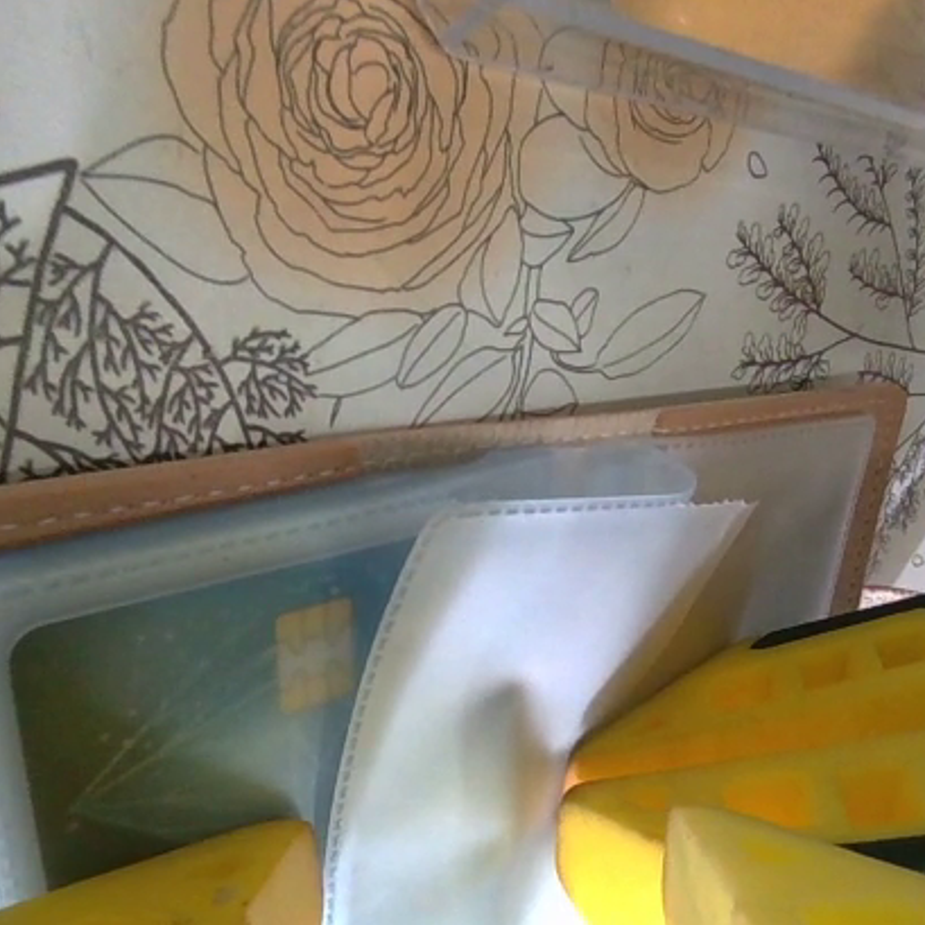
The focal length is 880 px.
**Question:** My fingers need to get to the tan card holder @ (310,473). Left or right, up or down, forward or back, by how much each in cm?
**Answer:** Left: 1.9 cm; up: 3.8 cm; forward: 1.5 cm.

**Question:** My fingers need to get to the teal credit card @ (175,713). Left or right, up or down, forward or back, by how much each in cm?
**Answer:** Left: 3.1 cm; up: 1.9 cm; back: 0.0 cm.

